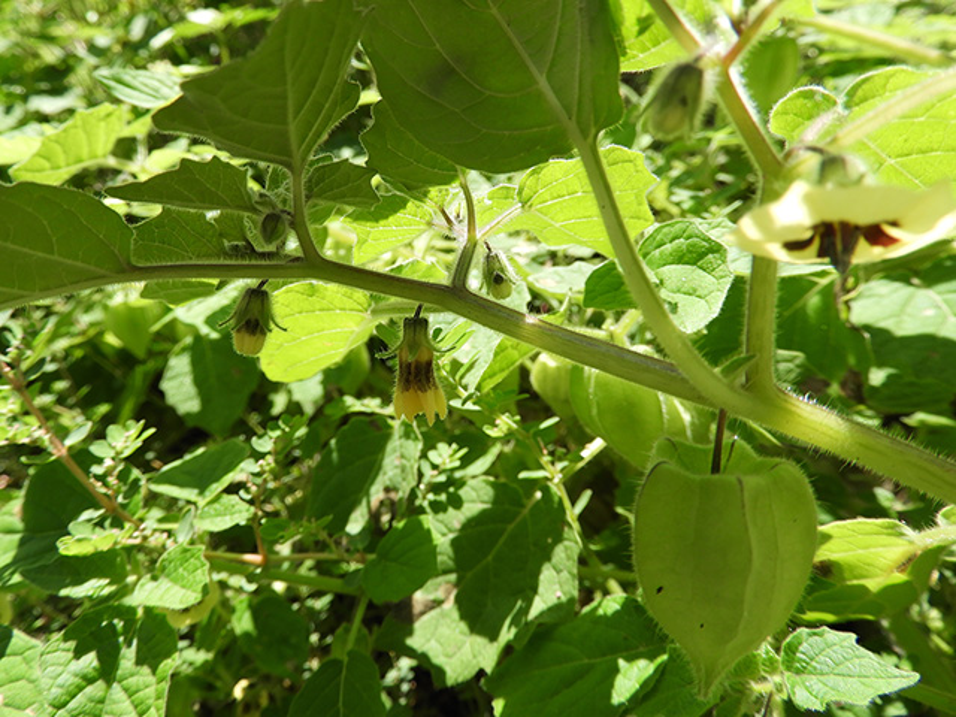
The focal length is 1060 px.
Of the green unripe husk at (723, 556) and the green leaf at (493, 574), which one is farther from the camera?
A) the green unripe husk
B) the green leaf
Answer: B
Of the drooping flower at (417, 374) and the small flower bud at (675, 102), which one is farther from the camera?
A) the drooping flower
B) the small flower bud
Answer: A
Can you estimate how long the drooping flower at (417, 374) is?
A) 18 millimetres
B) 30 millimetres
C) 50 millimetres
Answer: A
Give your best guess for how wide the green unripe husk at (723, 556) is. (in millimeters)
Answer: 25 millimetres
